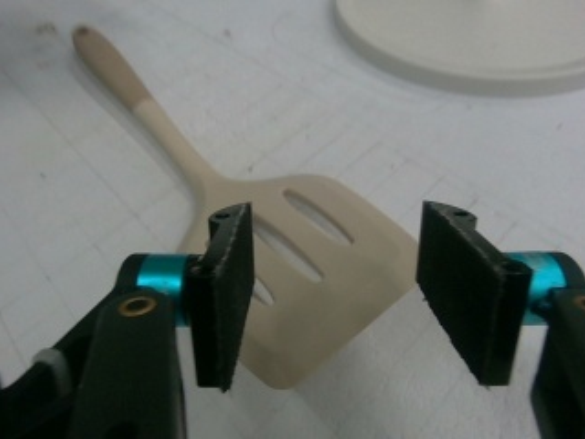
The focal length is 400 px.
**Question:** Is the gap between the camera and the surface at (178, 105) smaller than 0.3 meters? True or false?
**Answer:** true

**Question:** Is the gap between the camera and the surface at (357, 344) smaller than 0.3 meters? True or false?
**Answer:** true

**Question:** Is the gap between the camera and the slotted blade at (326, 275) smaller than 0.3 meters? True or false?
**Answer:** true

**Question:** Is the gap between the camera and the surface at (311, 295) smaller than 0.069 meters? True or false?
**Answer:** false

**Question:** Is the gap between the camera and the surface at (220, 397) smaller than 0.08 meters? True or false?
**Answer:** false

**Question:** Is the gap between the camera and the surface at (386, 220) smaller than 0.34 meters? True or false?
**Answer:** true

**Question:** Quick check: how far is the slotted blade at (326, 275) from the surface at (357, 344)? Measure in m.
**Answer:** 0.031 meters

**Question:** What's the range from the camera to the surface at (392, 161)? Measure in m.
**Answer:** 0.205 meters

